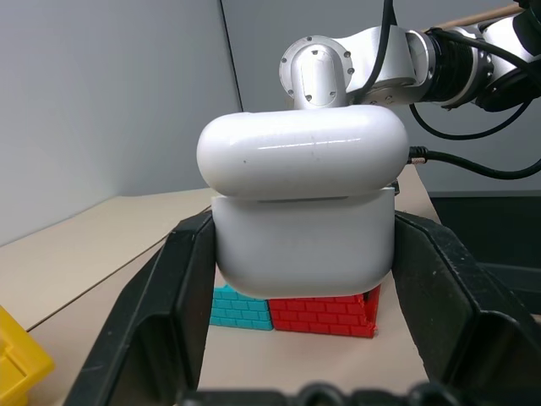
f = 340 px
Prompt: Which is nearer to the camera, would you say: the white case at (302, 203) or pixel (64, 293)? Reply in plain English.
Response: Going with the white case at (302, 203).

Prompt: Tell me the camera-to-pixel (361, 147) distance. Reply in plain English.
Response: Pixel (361, 147) sits about 2.9 in away.

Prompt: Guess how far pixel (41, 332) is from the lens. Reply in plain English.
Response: The depth is 12.0 in.

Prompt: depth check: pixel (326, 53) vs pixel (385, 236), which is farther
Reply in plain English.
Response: That would be pixel (326, 53).

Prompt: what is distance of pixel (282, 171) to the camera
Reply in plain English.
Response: It's 3.0 in away.

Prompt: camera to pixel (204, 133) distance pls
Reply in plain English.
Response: 3.1 in, roughly.

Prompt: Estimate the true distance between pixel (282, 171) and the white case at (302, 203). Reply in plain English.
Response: Roughly 0.6 in.

